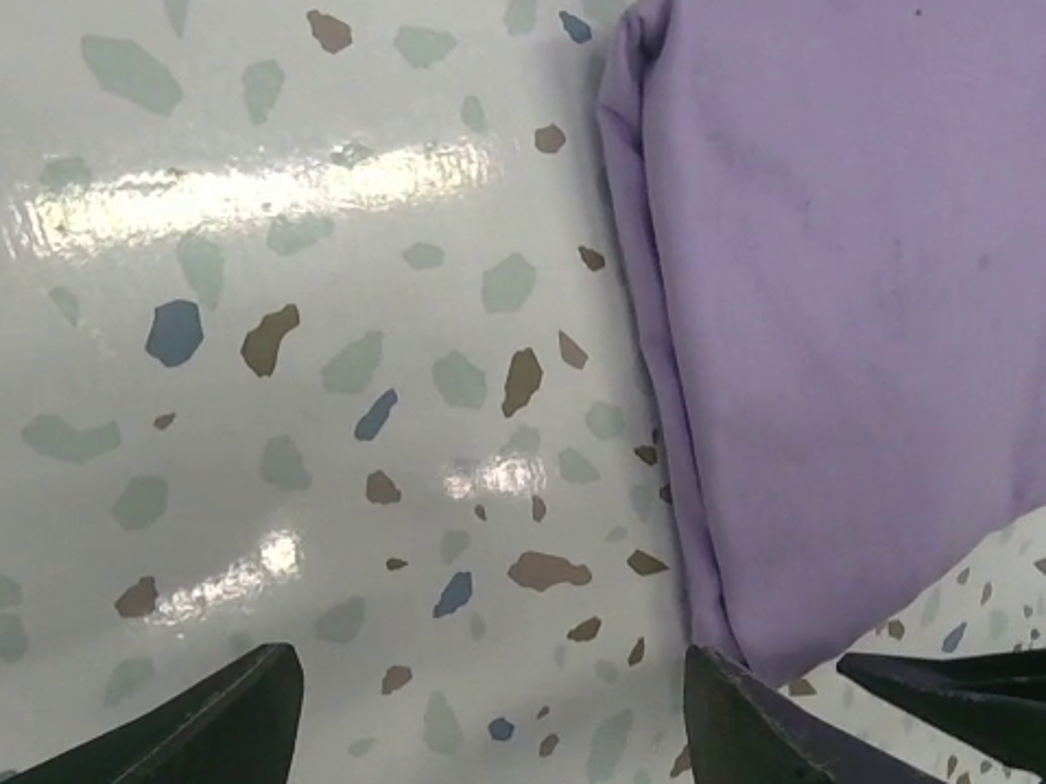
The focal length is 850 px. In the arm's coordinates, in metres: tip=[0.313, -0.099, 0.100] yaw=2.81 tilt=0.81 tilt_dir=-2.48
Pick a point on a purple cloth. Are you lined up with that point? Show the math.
Purple cloth: pixel (844, 164)
Spot straight below the gripper: (323, 553)
Offset right in the image ≈ 0.175 m
Offset up in the image ≈ 0.117 m
Image right, in the arm's axes = (cos(yaw), sin(yaw)) = (cos(2.81), sin(2.81)) = (-0.946, 0.326)
Image up, in the arm's axes = (-sin(yaw), cos(yaw)) = (-0.326, -0.946)
Move = offset right × image right + offset up × image up = 0.175 × (-0.946, 0.326) + 0.117 × (-0.326, -0.946) = (-0.204, -0.054) m
New position = tip + move = (0.313, -0.099) + (-0.204, -0.054) = (0.109, -0.153) m
Length of the move = √((-0.204)² + (-0.054)²) = 0.211 m
Lined up (within 0.02 m)? 0.211 ≥ 0.02, so no
